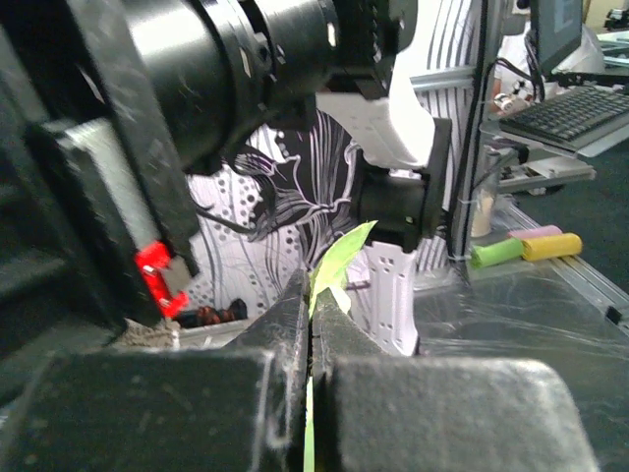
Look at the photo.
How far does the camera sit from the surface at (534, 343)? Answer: 0.715 m
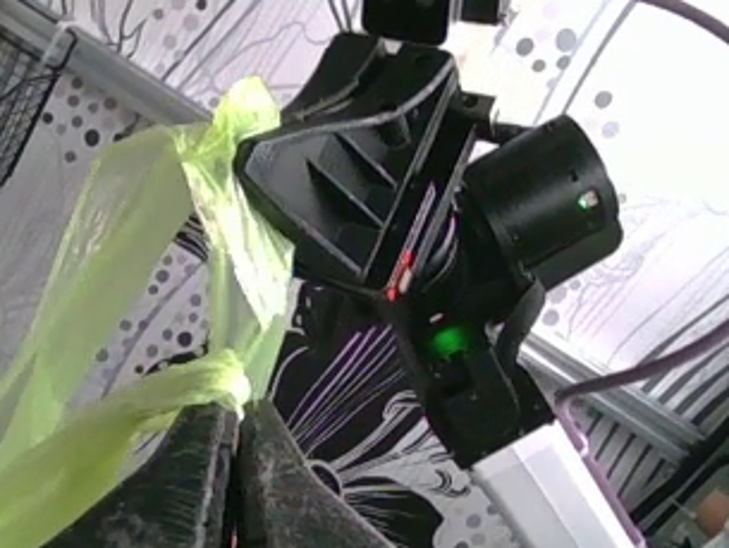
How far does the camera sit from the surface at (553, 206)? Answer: 0.409 m
